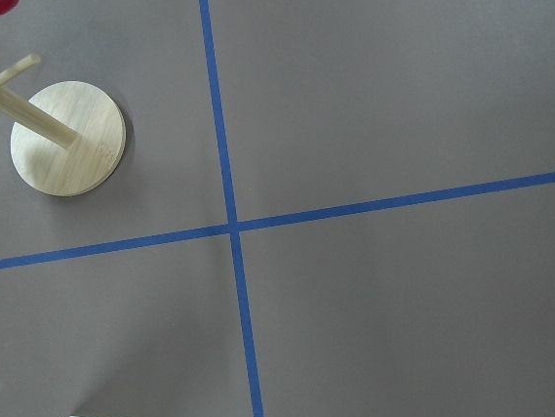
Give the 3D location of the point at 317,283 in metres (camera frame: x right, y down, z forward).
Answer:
(0.040, 0.075, 0.456)

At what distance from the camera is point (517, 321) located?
0.438 metres

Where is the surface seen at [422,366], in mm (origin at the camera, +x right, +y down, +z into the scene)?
(139, 151, 437)

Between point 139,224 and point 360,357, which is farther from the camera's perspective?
point 139,224

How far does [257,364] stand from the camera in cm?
44.8

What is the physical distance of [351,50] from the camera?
1.607 ft

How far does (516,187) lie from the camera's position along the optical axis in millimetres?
456

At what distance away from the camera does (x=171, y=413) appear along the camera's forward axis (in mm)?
446

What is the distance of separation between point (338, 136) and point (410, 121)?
0.075m

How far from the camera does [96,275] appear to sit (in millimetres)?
472

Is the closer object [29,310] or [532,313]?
[532,313]

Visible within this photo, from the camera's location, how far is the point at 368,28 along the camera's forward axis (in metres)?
0.492

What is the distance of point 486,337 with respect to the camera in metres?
0.437

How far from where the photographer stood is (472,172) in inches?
18.17

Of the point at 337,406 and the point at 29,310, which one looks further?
the point at 29,310

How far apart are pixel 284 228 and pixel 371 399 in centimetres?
18.5

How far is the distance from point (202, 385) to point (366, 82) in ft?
1.158

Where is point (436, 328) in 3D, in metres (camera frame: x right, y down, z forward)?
(0.153, 0.116, 0.442)

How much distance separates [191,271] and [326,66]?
0.260 meters

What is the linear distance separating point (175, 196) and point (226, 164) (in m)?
0.064

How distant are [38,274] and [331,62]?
1.266 feet
